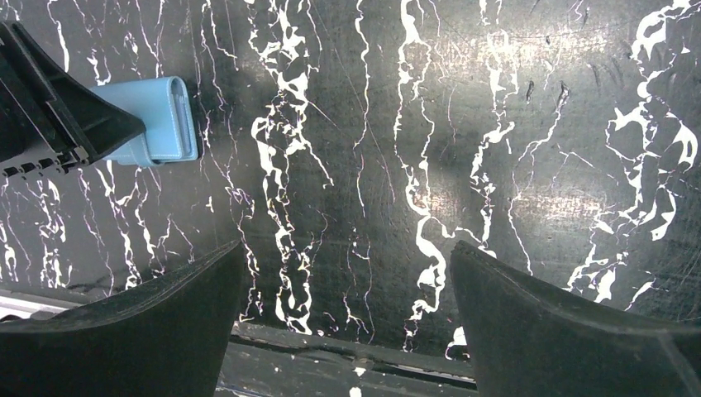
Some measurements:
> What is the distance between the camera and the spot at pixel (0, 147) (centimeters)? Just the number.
22.8
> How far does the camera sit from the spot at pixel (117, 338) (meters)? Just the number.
0.067
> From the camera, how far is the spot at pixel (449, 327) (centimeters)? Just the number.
31.5
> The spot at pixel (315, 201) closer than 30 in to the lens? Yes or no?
yes
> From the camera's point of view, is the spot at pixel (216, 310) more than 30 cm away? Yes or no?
no
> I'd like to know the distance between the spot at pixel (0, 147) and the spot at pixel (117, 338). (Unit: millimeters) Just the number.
250
